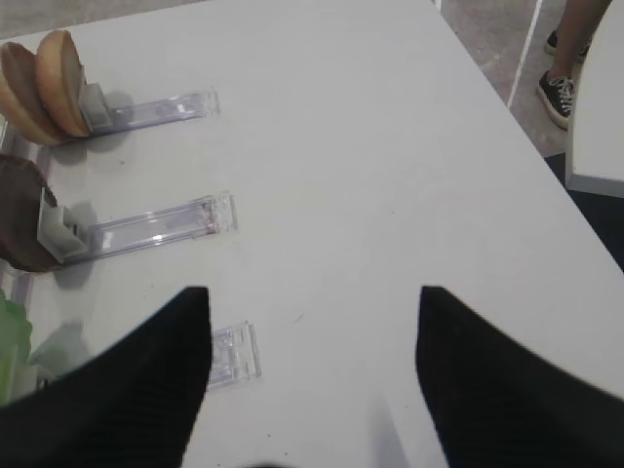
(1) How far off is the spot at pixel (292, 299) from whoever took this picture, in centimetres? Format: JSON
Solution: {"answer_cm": 33.1}
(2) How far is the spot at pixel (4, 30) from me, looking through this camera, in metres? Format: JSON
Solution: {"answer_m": 1.730}
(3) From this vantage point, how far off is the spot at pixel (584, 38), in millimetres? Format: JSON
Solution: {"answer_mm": 1327}
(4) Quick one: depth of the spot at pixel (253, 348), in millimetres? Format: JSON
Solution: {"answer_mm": 312}
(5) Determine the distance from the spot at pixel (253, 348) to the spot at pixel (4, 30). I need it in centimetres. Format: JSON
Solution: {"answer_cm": 194.1}
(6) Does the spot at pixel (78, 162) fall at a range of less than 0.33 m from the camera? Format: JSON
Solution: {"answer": false}
